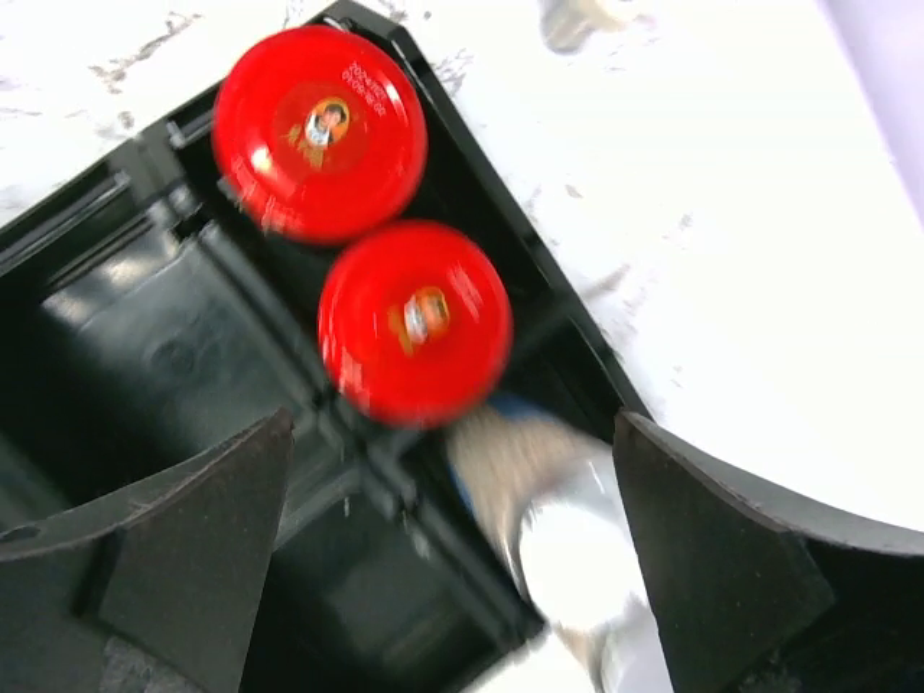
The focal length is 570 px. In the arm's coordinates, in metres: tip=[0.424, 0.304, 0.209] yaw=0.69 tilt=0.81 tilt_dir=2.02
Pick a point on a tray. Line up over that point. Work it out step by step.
Tray: at (162, 316)
Where the gripper would land: (421, 398)
Offset right in the picture ≈ -0.114 m
Offset up in the picture ≈ 0.027 m
Picture right, in the arm's axes = (cos(yaw), sin(yaw)) = (cos(0.69), sin(0.69)) = (0.771, 0.637)
Picture up, in the arm's axes = (-sin(yaw), cos(yaw)) = (-0.637, 0.771)
Move = offset right × picture right + offset up × picture up = -0.114 × (0.771, 0.637) + 0.027 × (-0.637, 0.771) = (-0.105, -0.052) m
New position = tip + move = (0.424, 0.304) + (-0.105, -0.052) = (0.319, 0.252) m
Length of the move = √((-0.105)² + (-0.052)²) = 0.117 m
Lined up before the move (within 0.02 m)? 0.117 ≥ 0.02, so no
